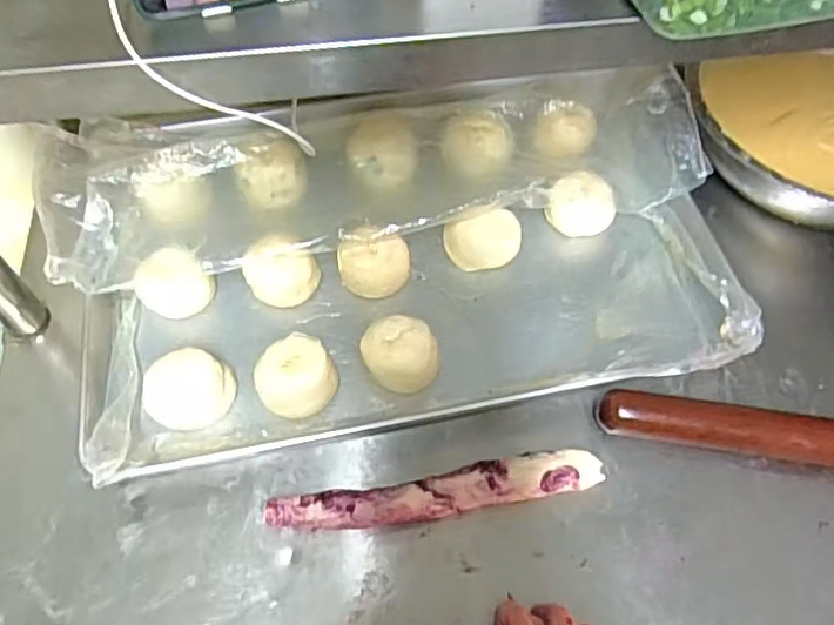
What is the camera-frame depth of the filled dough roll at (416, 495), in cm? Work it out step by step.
Opposite edges: (266, 523), (603, 463)
Real size across the view ≈ 28.4 cm
Size in the image = √((603 - 266)² + (523 - 463)²) = 342 px
Focal length ≈ 690 px
Depth = focal length × real size / size in the image = 690 × 28.4 / 342 = 57.3 cm
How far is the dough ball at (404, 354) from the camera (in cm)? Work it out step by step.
Opposite edges: (360, 353), (439, 353)
Real size across the view ≈ 7.2 cm
Size in the image = 439 - 360 = 79 px
Depth = focal length × real size / size in the image = 690 × 7.2 / 79 = 62.9 cm
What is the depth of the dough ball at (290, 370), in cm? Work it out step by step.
Opposite edges: (296, 331), (296, 419)
Real size across the view ≈ 7.9 cm
Size in the image = 419 - 331 = 88 px
Depth = focal length × real size / size in the image = 690 × 7.9 / 88 = 61.9 cm
